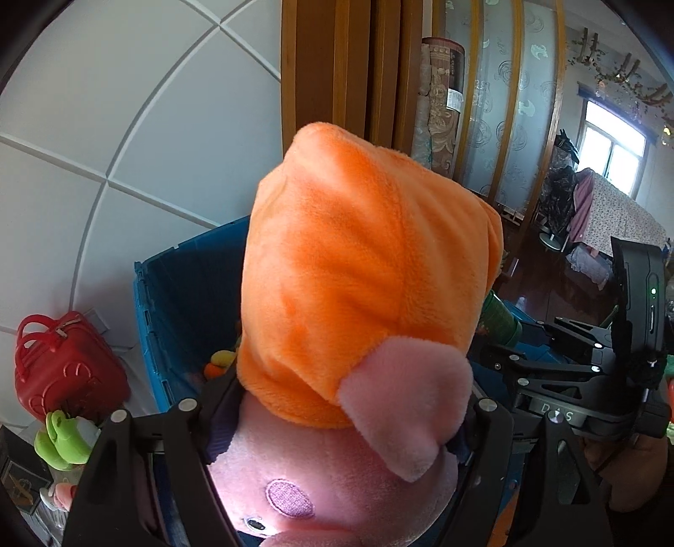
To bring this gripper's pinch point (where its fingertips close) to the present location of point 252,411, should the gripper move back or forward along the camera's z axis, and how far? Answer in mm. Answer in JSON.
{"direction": "back", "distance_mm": 50}

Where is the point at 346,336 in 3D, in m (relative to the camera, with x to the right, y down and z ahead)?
(0.003, 0.014, 0.068)

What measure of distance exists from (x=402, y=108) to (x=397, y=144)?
13.3 centimetres

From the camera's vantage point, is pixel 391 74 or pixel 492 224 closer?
pixel 492 224

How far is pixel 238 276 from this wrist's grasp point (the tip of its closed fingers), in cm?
42.8

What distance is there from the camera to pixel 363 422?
0.215 feet

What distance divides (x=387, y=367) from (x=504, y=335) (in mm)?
144

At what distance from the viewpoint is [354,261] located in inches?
2.71

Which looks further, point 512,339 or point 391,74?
point 391,74

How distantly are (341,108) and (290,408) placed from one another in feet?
2.171

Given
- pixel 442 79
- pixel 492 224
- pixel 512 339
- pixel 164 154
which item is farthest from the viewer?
pixel 442 79

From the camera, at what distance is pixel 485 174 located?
108.0 cm

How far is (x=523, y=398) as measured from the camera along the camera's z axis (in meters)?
0.100

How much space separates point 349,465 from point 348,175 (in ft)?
0.285

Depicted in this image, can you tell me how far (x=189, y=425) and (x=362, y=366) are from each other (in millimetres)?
58

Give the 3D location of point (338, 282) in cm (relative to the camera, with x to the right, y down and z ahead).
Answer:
(0.0, -0.1, 6.9)

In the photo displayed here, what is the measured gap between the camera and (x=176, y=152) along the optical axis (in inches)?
17.28

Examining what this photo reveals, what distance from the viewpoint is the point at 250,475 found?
2.71 inches

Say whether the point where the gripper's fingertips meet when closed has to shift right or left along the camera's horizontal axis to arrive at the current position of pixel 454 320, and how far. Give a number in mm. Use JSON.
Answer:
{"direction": "right", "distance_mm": 37}

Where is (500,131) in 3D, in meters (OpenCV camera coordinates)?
(0.787, -0.736, 0.891)

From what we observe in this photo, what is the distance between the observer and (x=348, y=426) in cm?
7.1

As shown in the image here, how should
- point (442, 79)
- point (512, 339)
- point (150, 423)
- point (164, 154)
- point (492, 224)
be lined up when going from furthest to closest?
point (442, 79) > point (164, 154) > point (512, 339) > point (492, 224) > point (150, 423)

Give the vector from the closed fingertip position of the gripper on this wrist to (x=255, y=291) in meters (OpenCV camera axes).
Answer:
(-0.026, -0.033, -0.049)

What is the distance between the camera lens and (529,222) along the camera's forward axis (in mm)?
976

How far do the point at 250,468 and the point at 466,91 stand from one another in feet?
4.515

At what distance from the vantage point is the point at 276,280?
7.5cm

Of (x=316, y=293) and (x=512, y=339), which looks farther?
(x=512, y=339)
